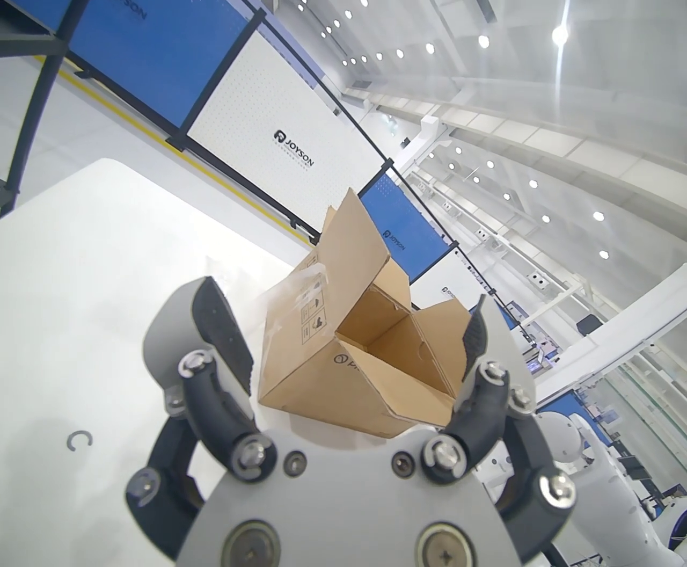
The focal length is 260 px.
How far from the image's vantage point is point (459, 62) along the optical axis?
20.332 feet

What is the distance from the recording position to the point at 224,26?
1606 millimetres

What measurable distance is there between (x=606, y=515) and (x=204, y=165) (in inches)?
107.13

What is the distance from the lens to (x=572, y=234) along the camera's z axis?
6.631 m

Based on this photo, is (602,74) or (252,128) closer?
(252,128)

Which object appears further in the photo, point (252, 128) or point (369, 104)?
point (369, 104)

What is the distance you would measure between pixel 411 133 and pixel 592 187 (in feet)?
16.843

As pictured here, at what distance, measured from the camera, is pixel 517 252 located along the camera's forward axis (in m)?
7.244

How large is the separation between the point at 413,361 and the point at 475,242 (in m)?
8.064

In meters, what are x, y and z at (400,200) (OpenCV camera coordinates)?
(0.538, -0.870, 2.705)

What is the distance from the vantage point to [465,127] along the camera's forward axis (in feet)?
23.187

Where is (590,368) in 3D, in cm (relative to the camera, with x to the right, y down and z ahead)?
(516.6, 183.8, 518.1)

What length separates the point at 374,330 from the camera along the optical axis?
0.670 m

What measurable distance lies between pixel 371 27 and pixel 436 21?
2522 mm

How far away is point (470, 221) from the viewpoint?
779.3cm

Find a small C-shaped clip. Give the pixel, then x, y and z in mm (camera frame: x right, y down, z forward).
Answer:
[79, 441], at (-230, 135, 198)

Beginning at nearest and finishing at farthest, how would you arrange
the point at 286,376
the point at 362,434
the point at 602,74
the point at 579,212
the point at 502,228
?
the point at 286,376
the point at 362,434
the point at 602,74
the point at 579,212
the point at 502,228

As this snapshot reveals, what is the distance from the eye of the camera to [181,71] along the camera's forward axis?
1.703 meters
